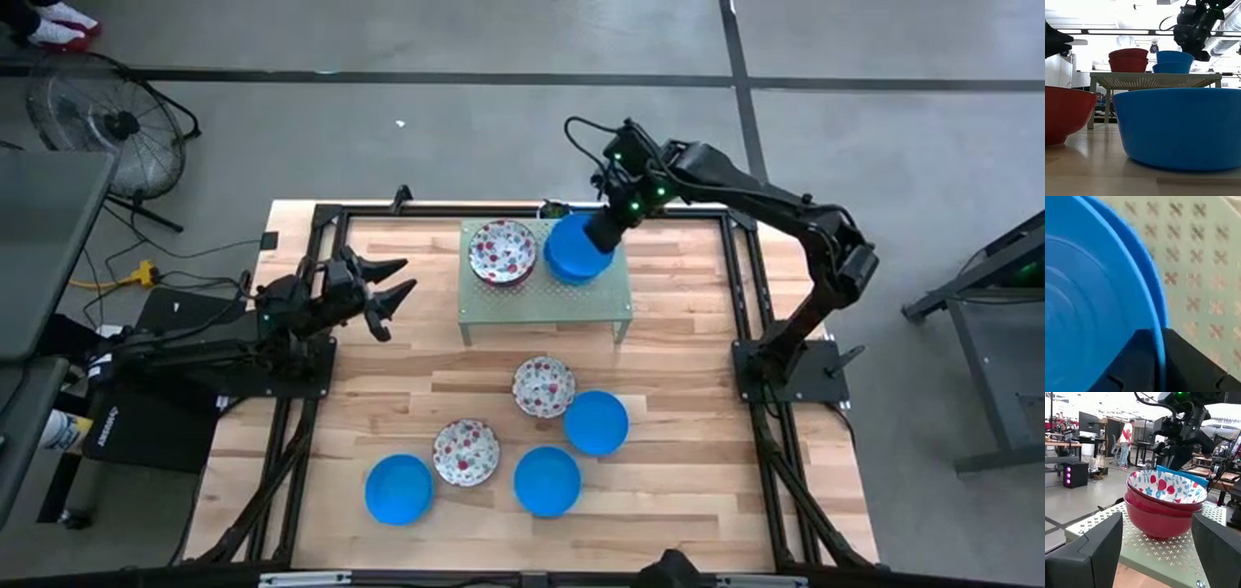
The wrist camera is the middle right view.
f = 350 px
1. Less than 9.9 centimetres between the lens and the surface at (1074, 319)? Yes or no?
No.
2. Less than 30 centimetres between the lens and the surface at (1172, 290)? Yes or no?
Yes.
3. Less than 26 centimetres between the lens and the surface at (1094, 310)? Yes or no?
Yes.
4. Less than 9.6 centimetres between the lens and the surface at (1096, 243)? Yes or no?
No.
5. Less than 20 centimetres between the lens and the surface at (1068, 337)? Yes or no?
Yes.
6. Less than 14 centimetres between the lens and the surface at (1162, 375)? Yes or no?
Yes.
